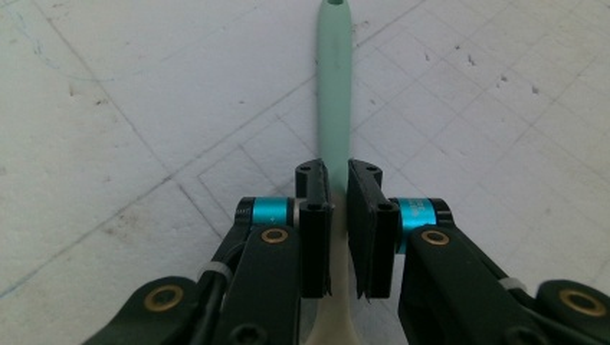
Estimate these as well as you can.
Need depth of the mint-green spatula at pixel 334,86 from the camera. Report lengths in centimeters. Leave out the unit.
13.3
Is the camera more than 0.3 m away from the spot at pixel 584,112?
No.
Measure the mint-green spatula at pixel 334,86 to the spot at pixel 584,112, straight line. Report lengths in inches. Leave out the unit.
4.3
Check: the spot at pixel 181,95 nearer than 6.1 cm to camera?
No.
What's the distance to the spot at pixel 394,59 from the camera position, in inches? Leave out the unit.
5.7
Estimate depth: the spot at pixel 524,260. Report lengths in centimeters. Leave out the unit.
10.8
